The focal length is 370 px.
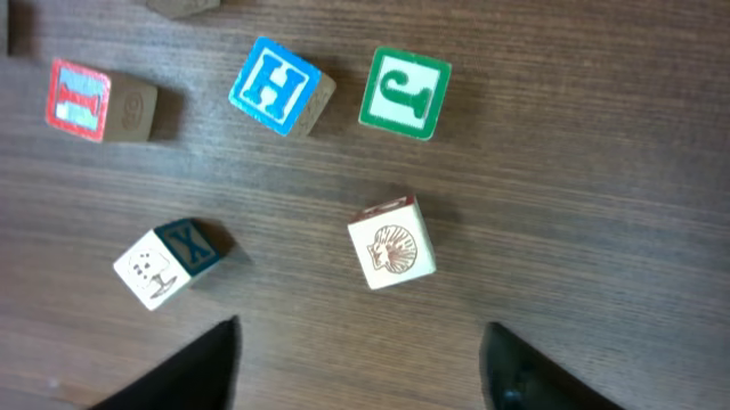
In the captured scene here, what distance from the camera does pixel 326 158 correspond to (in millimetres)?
182

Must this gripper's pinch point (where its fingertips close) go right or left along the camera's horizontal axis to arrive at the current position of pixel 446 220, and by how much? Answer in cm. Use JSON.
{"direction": "right", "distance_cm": 4.1}

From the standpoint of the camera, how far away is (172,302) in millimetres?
208

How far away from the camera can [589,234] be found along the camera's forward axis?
172mm

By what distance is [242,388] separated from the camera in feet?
0.694

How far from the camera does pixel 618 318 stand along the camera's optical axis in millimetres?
176

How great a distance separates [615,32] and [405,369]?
0.613 ft

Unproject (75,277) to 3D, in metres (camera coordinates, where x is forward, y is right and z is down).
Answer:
(0.214, -0.167, 0.043)

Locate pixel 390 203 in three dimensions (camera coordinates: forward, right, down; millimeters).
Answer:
(178, 14, 0)

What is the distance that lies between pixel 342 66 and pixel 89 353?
22.6 cm

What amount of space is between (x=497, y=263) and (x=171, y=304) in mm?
178

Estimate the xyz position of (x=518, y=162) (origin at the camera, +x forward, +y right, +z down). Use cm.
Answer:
(17.1, 7.3, -1.9)

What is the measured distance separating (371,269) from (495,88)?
0.098 m

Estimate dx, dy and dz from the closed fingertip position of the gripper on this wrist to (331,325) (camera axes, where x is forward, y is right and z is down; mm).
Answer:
(102, -16, 30)

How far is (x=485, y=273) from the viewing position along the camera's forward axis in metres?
0.182

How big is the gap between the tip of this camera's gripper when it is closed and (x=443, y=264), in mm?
98

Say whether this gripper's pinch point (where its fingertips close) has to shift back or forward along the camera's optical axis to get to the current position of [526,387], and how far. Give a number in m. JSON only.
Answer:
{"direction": "back", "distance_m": 0.024}

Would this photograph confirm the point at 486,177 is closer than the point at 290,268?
Yes

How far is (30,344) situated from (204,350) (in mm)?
238

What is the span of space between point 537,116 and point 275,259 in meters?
0.145

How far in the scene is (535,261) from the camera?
17.7 centimetres

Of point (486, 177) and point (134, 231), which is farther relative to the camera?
point (134, 231)

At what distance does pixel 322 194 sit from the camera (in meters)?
0.186

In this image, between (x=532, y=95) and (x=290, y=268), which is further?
(x=290, y=268)

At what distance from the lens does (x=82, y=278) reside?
21.4cm
